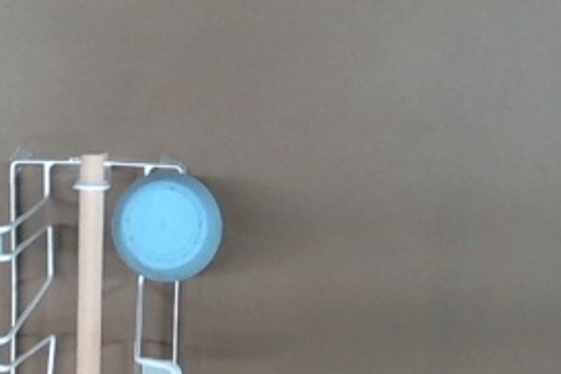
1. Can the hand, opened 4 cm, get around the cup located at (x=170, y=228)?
No.
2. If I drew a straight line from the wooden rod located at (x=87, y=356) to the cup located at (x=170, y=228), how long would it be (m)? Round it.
0.09 m.
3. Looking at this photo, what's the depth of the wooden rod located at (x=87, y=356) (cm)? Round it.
46 cm.
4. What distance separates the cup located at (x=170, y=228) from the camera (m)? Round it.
0.47 m.
